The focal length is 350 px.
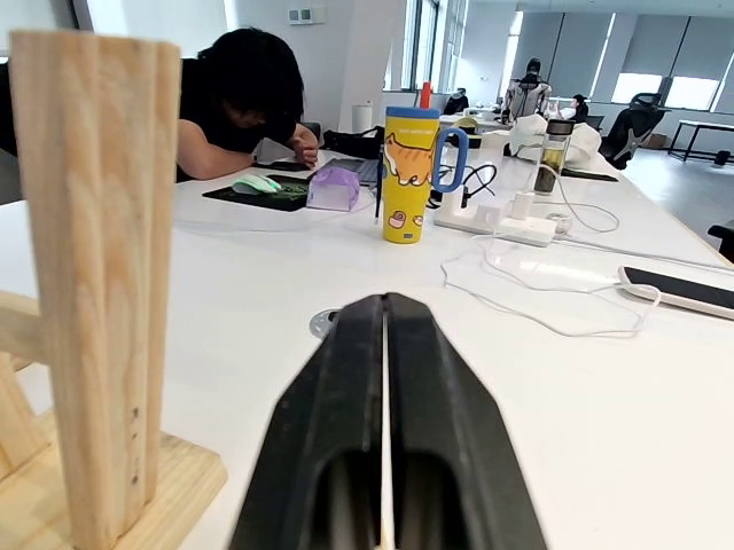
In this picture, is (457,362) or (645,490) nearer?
(457,362)

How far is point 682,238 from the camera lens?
563mm

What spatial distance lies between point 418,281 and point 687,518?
29.8cm

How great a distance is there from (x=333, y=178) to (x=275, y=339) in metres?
0.43

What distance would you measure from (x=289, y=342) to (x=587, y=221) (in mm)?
580

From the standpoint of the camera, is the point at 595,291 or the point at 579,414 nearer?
the point at 579,414

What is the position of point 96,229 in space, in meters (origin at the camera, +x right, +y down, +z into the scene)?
(-0.077, -0.018, 0.098)

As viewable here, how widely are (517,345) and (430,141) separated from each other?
0.29 meters

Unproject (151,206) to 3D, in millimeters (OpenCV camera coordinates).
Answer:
(-68, -27, 108)

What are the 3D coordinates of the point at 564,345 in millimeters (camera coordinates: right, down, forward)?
(182, 50, 329)

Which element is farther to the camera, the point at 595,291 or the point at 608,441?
the point at 595,291

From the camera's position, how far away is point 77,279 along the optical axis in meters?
0.10

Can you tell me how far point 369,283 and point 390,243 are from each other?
12.5cm

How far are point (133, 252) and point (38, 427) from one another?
17.6 centimetres

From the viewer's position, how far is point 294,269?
439 mm

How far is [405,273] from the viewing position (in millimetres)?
442

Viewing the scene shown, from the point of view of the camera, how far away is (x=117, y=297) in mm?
109

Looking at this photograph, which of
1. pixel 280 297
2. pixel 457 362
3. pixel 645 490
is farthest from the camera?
pixel 280 297

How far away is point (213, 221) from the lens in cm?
56.9

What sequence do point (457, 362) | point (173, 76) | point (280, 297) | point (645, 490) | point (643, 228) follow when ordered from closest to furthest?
point (457, 362), point (173, 76), point (645, 490), point (280, 297), point (643, 228)

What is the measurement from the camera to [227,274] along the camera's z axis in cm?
42.1

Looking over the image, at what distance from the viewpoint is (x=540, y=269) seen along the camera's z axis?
0.46 meters

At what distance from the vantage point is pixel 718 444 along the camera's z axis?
239mm
